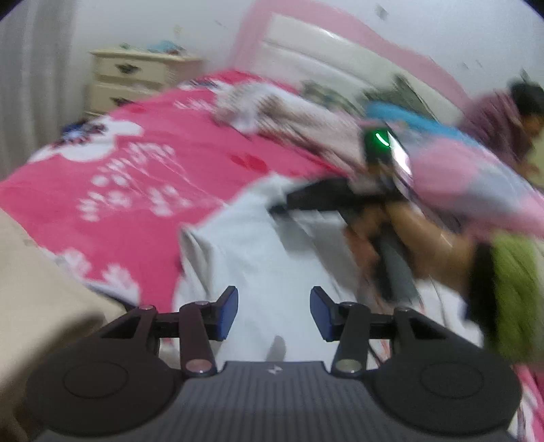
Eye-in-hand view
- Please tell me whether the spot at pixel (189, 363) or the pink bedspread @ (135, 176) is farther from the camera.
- The pink bedspread @ (135, 176) is further.
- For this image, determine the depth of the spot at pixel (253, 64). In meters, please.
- Around 1.138 m.
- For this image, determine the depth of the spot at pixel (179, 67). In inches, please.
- It's about 37.9 in away.
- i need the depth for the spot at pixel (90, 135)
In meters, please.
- It's roughly 0.330 m from the lens.
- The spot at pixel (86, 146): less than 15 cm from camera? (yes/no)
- no
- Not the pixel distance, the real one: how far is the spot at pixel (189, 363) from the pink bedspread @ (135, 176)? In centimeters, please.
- approx 31.8 cm
